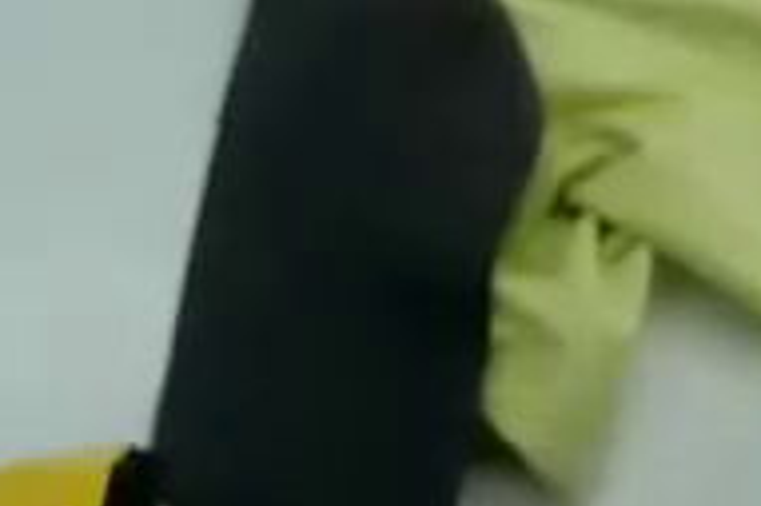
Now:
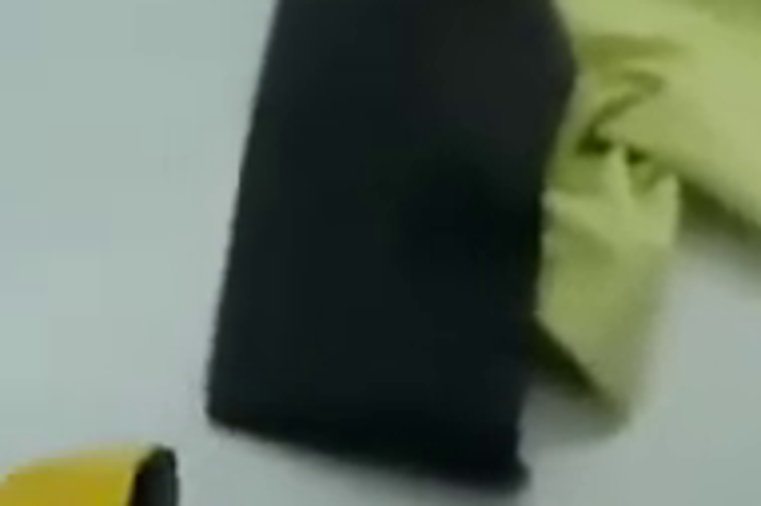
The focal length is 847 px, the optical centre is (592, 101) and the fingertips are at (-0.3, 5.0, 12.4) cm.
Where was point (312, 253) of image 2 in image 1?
[256, 330]
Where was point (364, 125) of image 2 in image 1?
[315, 192]
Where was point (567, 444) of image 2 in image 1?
out of view
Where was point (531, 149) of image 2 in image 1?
[487, 222]
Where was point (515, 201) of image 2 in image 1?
[466, 280]
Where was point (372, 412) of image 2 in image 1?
[306, 503]
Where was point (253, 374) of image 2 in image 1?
[193, 453]
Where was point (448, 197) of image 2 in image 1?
[398, 271]
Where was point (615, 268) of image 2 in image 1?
[568, 359]
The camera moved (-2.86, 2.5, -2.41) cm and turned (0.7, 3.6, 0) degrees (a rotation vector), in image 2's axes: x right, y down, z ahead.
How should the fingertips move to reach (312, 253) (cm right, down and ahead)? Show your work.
Match in image 1: (256, 330)
Lens distortion: too large to triangulate
Depth by eye ≈ 24.7 cm
Right of the camera ≈ -8.6 cm
Down from the camera ≈ 4.7 cm
Offset = (right, down, depth) - fingertips = (-8.6, 4.7, 24.7) - (-0.3, 5.0, 12.4) = (-8.3, -0.3, 12.3) cm
If I closed now, would that point be between the fingertips? no
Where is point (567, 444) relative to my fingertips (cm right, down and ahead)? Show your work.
Match in image 1: out of view, so can't triangulate
Depth by eye ≈ 24.9 cm
Right of the camera ≈ -0.8 cm
Down from the camera ≈ 10.7 cm
Offset = (right, down, depth) - fingertips = (-0.8, 10.7, 24.9) - (-0.3, 5.0, 12.4) = (-0.5, 5.7, 12.5) cm
If I closed now, would that point be between the fingertips? no
